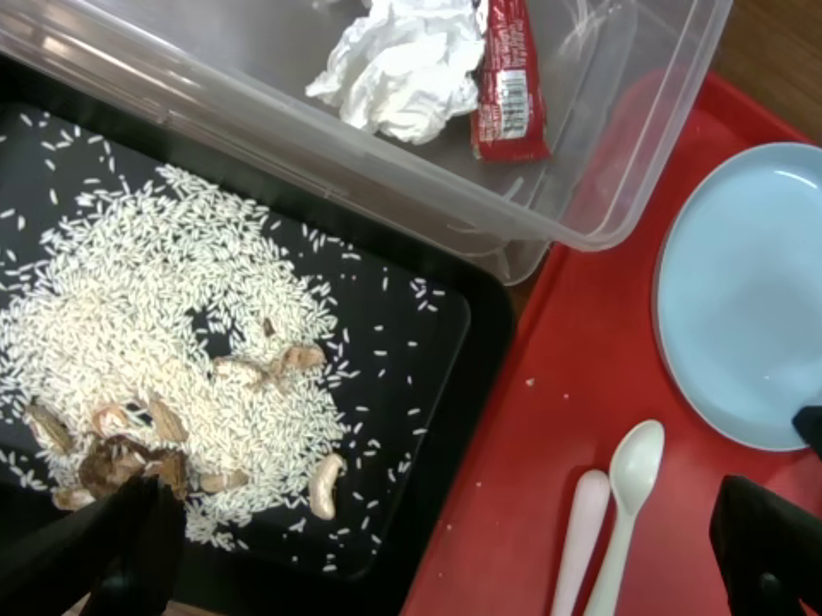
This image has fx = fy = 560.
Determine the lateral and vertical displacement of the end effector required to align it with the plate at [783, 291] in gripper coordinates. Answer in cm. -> Right by 21.6cm and down by 7.3cm
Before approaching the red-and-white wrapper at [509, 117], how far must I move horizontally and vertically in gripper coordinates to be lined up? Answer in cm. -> Right by 3.1cm and up by 3.6cm
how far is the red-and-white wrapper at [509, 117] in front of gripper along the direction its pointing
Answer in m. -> 0.224m
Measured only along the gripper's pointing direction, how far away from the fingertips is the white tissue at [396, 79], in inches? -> 8.3in
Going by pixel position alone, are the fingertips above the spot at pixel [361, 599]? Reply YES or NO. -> YES
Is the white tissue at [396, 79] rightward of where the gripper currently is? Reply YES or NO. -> NO
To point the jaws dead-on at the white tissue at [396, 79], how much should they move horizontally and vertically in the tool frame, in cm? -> Left by 2.4cm and up by 5.5cm
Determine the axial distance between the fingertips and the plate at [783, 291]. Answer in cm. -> 25.3cm
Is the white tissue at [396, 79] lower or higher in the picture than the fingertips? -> Higher
